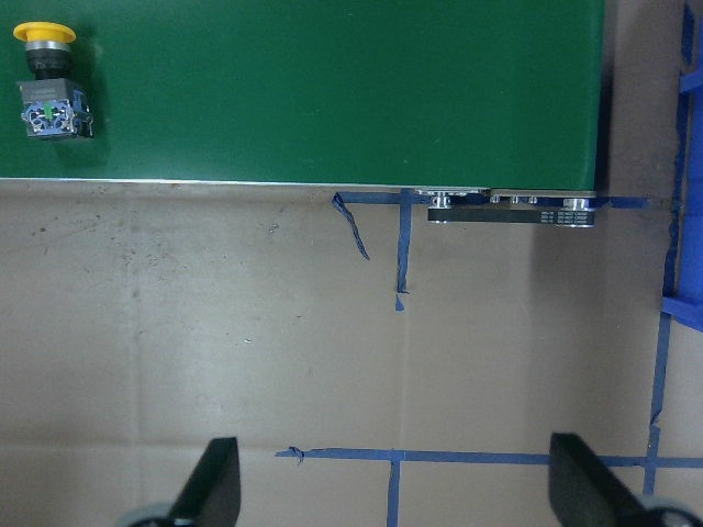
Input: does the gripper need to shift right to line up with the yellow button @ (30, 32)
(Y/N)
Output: N.
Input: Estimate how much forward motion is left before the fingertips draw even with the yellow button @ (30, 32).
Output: Something like 225 mm.
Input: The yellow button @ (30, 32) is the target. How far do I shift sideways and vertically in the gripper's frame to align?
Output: The gripper should go 244 mm to the left and 200 mm up.
